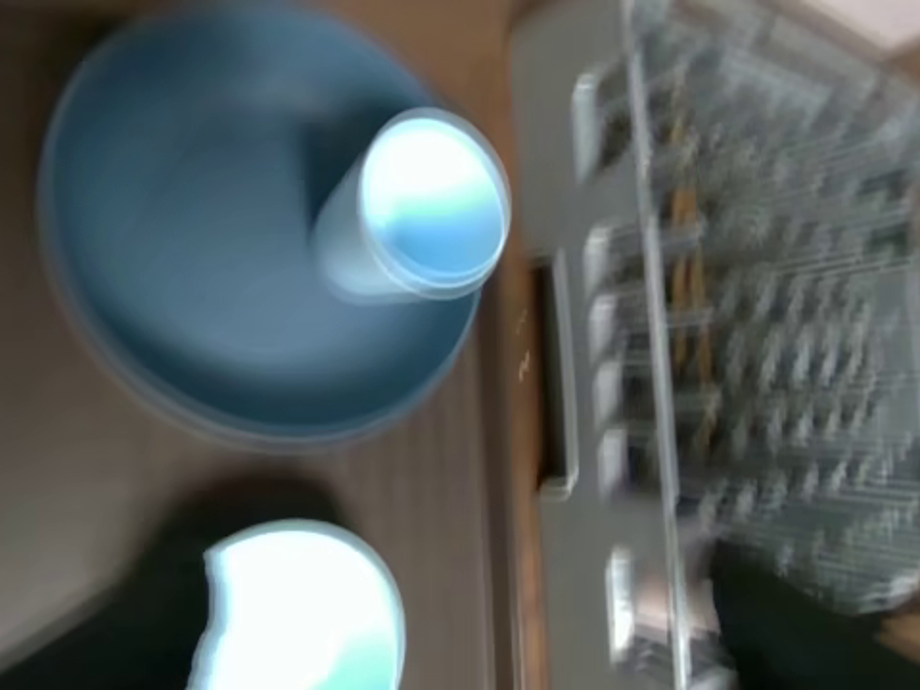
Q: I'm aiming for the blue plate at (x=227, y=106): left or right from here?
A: left
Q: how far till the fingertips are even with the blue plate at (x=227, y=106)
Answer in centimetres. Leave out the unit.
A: 25.5
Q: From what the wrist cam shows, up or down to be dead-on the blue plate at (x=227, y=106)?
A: up
